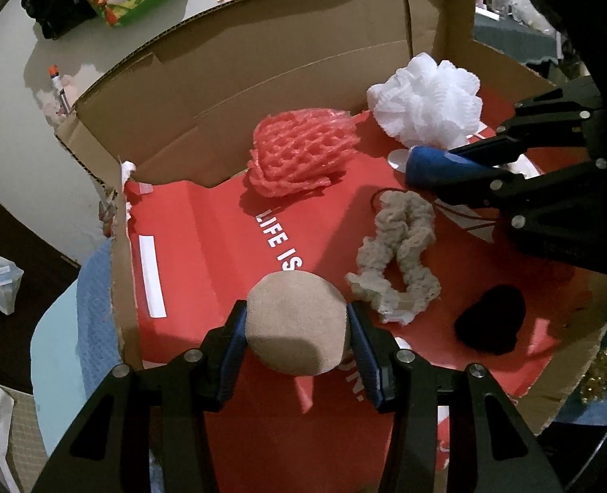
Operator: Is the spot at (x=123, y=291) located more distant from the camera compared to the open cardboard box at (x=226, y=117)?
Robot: no
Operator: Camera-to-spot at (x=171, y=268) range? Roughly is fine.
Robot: ~139 millimetres
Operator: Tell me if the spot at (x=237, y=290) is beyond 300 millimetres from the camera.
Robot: no
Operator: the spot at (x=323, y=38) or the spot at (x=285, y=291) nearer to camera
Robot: the spot at (x=285, y=291)
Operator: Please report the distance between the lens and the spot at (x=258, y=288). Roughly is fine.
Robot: ~118 millimetres
